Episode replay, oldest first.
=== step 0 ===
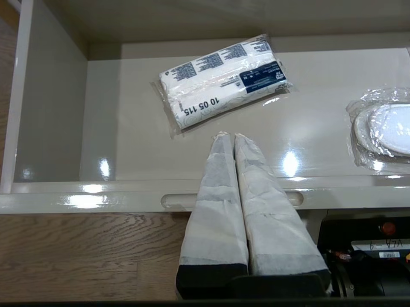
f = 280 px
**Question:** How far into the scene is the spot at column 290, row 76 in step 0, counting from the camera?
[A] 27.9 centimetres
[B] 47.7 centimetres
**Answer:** [B]

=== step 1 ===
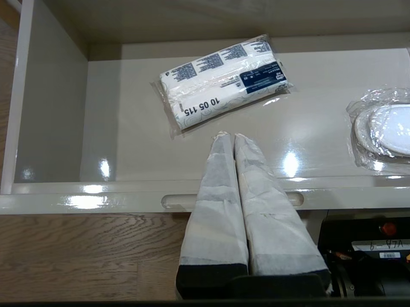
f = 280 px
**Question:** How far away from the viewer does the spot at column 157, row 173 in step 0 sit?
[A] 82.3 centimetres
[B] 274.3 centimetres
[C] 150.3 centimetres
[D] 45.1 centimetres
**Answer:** [D]

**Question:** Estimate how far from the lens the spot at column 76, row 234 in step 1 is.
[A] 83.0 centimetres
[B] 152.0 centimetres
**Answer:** [A]

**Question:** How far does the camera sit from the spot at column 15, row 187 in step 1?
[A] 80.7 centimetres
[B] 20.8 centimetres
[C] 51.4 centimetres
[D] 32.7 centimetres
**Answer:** [D]

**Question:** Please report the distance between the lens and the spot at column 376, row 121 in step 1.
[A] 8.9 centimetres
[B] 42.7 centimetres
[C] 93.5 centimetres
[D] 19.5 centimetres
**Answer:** [B]

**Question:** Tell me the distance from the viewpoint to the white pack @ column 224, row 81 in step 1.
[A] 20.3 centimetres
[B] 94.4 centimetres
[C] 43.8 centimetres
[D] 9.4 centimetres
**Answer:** [C]

